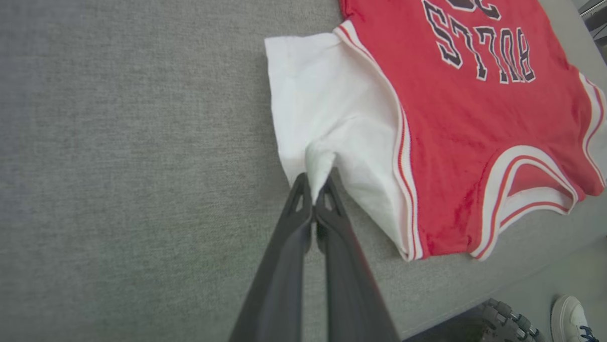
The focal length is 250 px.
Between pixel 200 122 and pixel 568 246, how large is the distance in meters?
0.366

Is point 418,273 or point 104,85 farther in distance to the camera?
point 418,273

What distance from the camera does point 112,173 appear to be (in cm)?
11.5

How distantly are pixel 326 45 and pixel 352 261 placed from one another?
141 millimetres

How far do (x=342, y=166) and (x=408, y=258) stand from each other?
73 mm

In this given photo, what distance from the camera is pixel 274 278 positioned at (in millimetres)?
61

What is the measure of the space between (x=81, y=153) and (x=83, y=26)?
0.219 ft

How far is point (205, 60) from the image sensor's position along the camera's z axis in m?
0.136

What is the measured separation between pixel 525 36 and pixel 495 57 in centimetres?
9.2

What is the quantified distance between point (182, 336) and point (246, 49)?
0.159 m

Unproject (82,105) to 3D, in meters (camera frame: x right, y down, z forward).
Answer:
(-0.106, -0.031, 0.114)

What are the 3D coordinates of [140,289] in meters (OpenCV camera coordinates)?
(-0.077, 0.056, 0.115)

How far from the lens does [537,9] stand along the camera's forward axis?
299mm

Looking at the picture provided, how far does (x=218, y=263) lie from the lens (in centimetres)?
12.7

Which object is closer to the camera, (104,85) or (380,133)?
(104,85)

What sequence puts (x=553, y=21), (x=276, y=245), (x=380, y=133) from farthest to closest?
(x=553, y=21), (x=380, y=133), (x=276, y=245)

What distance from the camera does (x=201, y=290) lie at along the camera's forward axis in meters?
0.123

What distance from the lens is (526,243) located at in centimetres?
21.4

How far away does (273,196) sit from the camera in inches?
5.47

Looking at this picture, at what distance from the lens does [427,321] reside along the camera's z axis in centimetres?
16.7

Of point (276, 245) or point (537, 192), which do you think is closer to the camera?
point (276, 245)

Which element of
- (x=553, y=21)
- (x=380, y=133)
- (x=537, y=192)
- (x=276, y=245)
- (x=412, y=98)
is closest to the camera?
(x=276, y=245)

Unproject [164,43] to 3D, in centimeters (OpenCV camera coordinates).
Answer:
(-7.6, -7.0, 13.0)
